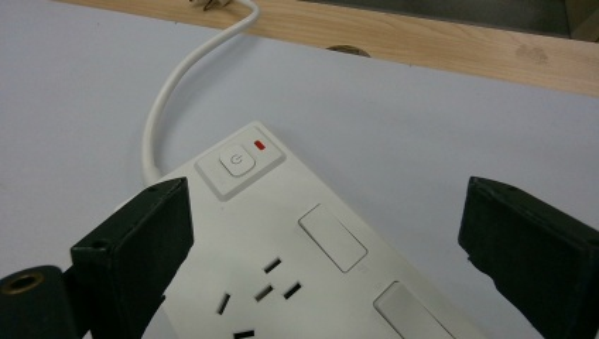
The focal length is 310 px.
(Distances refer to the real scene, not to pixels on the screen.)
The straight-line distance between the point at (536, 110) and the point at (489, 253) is 15.7 cm.
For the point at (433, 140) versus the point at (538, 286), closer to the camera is the point at (538, 286).
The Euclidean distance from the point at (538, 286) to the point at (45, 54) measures 34.0 cm.
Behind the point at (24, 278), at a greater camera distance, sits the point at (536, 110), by 13.4 cm.
